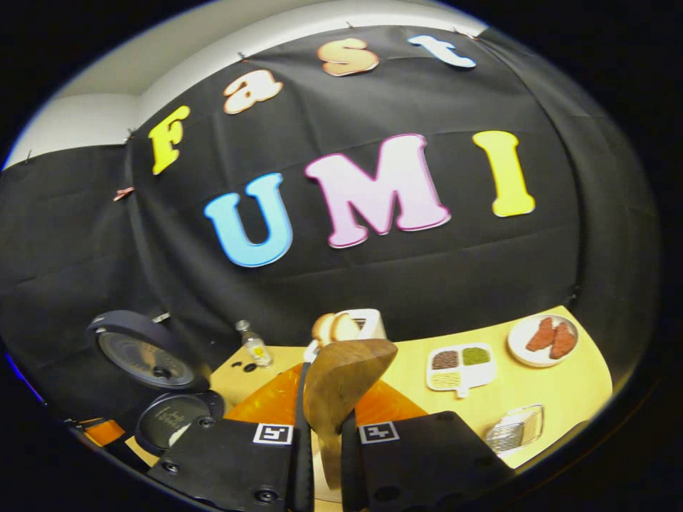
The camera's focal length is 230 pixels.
- am i right that the spot at pixel <298, 245> is further from camera than the spot at pixel <344, 155>
= yes
- How far away from the viewer does the spot at pixel <218, 385> sit in m? Just the number.
= 0.565
- So which is further, the spot at pixel <462, 204> or the spot at pixel <169, 212>?
= spot at pixel <169, 212>
- Give me the depth of the spot at pixel <242, 217>. [m] Just the number.
= 0.710
- Could you work out the distance between the spot at pixel <344, 155> and the spot at pixel <462, 204> in m? Just the number.
= 0.379
- distance camera the spot at pixel <303, 164>
[m] Just the number.
= 0.635
- If you measured straight from the spot at pixel <218, 385> to the spot at pixel <242, 217> with a ruler, what would you get in m? Just the number.
= 0.665
